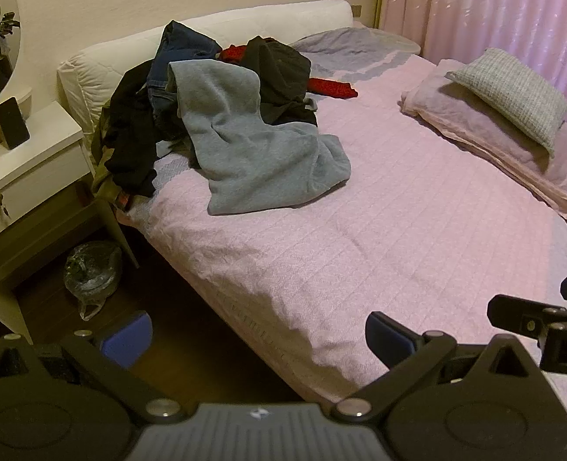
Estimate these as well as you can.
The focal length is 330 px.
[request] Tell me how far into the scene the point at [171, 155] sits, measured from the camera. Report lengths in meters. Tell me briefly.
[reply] Maybe 0.789 meters.
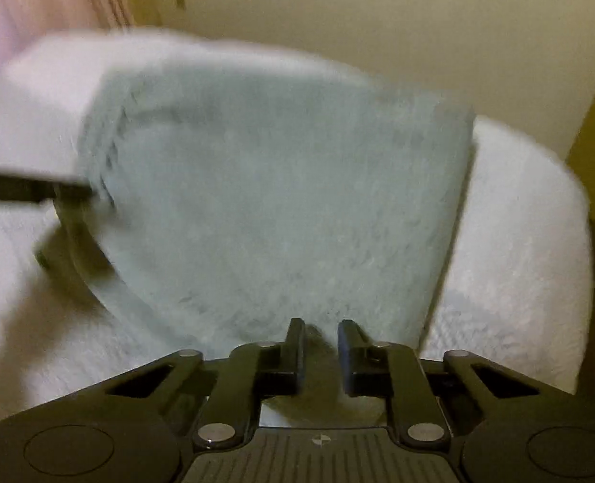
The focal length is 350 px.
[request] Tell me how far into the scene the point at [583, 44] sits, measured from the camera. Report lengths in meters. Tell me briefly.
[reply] Maybe 0.610 meters.
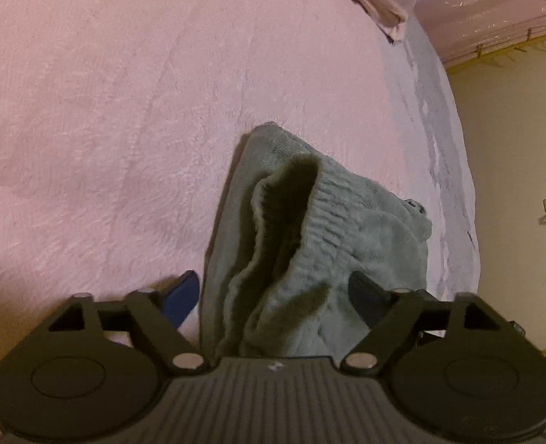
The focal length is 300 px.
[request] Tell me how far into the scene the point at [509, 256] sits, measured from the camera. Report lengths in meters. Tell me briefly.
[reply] Maybe 1.380 meters.
